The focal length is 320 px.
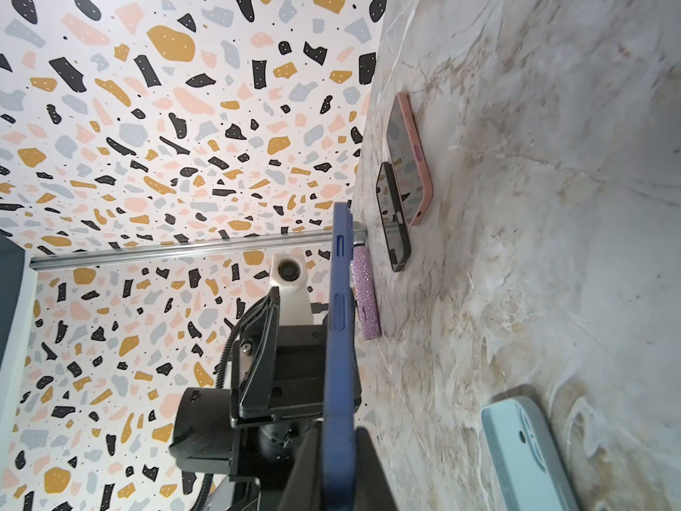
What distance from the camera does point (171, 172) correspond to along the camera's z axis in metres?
0.74

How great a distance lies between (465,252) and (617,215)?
0.14 metres

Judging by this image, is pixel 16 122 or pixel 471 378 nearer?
pixel 471 378

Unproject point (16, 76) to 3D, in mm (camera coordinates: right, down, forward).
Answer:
(-527, -273, 522)

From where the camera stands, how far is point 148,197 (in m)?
0.80

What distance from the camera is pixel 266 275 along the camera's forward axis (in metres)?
1.00

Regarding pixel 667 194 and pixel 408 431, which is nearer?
pixel 667 194

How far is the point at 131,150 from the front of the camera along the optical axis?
2.214 feet

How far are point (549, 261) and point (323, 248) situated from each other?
2.845 feet

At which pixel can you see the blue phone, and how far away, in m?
(340, 325), 0.099 m

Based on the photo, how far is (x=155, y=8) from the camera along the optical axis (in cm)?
47.0

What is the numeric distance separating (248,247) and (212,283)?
14.8cm

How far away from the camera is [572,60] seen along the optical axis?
0.17 metres

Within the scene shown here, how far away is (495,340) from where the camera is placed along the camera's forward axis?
0.26 metres

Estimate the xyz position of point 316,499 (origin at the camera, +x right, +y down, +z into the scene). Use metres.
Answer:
(-0.005, 0.049, 0.067)

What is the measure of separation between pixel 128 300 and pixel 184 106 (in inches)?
24.22

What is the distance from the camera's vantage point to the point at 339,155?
766 millimetres

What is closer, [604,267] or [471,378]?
[604,267]

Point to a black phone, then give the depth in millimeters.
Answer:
(395, 215), 461 millimeters
